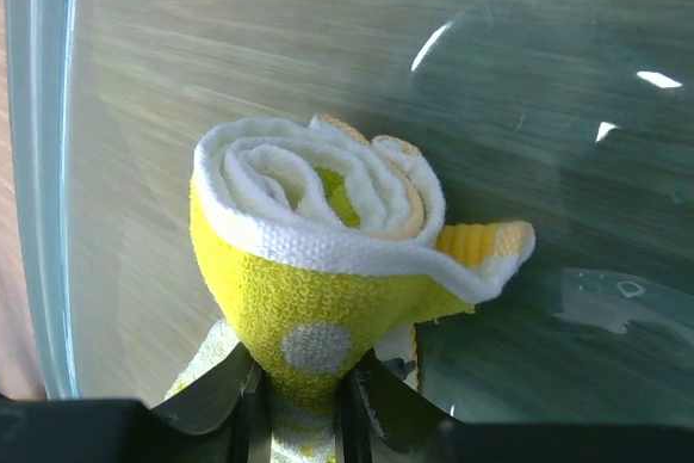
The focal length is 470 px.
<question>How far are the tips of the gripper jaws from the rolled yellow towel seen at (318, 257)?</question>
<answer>about 2.8 in</answer>
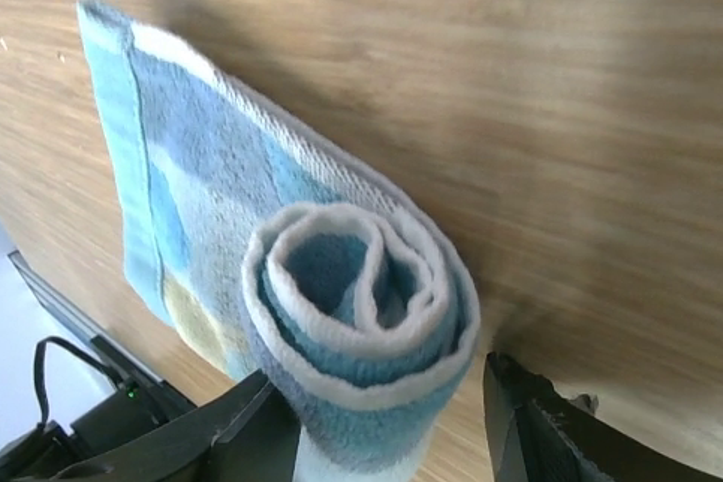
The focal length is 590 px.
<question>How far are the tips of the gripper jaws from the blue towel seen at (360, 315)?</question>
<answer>about 1.5 in</answer>
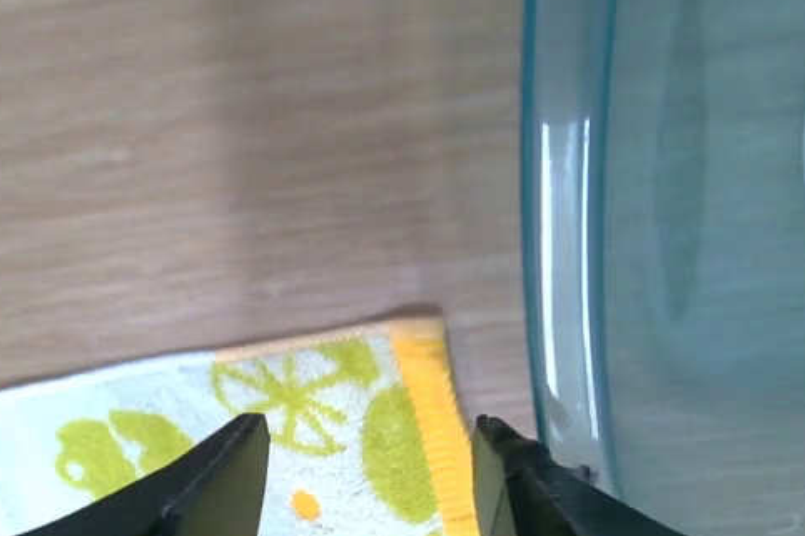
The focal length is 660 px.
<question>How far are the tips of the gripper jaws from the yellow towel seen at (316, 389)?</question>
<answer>about 2.9 in</answer>
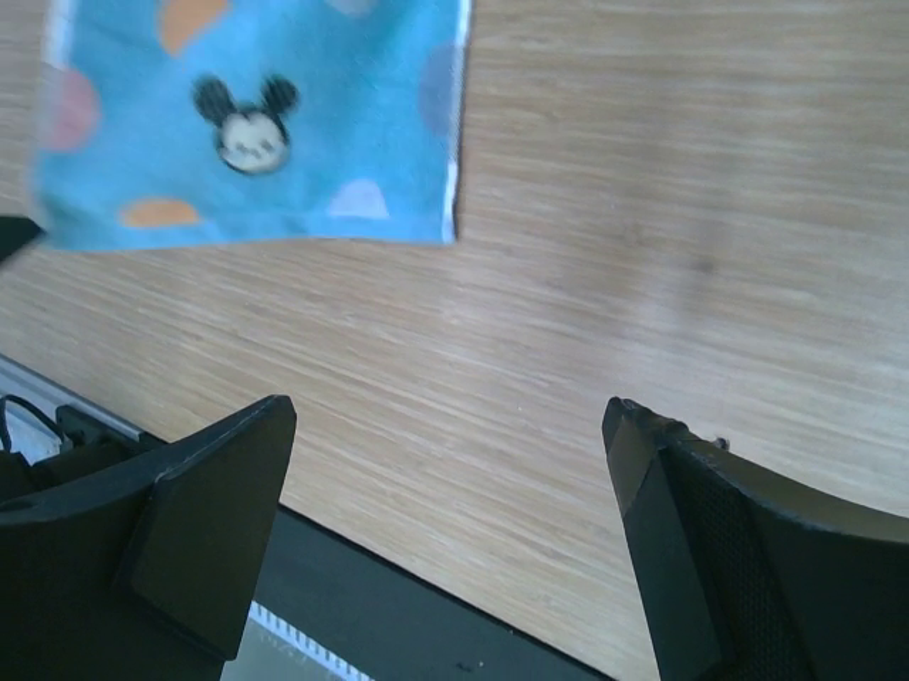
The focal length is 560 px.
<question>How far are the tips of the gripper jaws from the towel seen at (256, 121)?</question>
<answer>about 11.8 in</answer>
